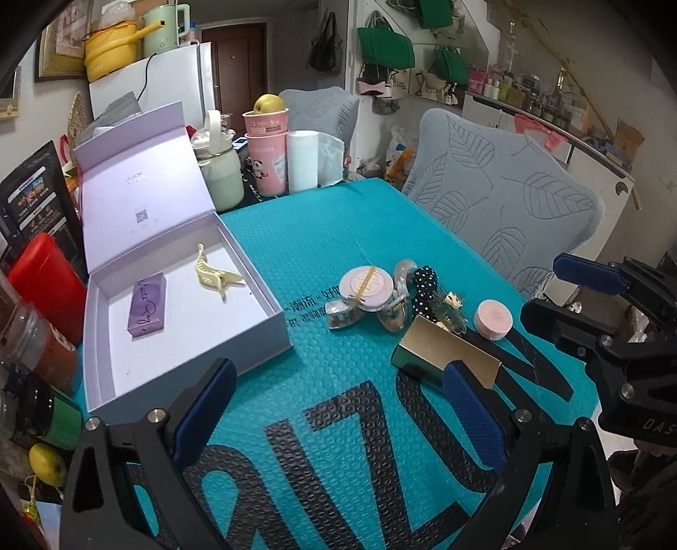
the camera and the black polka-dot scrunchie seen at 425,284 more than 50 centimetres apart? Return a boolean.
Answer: false
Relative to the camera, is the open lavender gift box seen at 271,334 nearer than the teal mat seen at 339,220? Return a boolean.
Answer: true
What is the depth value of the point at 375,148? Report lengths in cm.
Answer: about 203.6 centimetres
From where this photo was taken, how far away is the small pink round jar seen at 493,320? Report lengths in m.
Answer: about 0.263 metres
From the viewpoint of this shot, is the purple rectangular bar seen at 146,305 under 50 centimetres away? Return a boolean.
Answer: true
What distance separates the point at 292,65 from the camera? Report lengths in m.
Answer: about 2.142 metres
